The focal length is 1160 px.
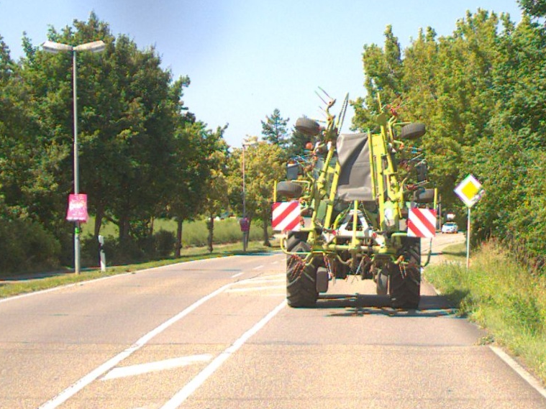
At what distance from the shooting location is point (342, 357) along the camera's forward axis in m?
12.6

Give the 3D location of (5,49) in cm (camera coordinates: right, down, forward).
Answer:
(-979, -542, 4364)

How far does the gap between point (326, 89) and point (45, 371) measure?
7.94m

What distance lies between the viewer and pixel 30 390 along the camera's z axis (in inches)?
408

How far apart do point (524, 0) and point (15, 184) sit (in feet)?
88.6

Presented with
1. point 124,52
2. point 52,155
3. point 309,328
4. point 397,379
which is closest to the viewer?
point 397,379

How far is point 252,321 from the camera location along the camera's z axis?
56.5ft

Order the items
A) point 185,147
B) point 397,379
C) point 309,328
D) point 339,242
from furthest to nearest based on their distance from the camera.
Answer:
point 185,147 → point 339,242 → point 309,328 → point 397,379

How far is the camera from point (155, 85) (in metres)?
57.2

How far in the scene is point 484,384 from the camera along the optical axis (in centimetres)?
1043

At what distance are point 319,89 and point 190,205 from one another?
55049 millimetres

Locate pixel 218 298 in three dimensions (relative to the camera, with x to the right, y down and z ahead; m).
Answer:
(-1.03, 1.70, 22.08)

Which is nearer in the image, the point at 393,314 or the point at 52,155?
the point at 393,314

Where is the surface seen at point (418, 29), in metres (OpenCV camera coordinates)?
(8.12, -9.31, 64.60)

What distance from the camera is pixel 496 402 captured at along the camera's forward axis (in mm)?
9496

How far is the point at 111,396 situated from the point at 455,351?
4.62m

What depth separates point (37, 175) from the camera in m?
48.7

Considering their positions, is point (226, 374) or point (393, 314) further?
point (393, 314)

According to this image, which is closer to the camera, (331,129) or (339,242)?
(331,129)

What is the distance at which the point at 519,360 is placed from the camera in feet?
39.9

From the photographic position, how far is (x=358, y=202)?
58.6ft

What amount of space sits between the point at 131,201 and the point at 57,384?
53830 millimetres

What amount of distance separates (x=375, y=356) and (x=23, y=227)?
113 ft
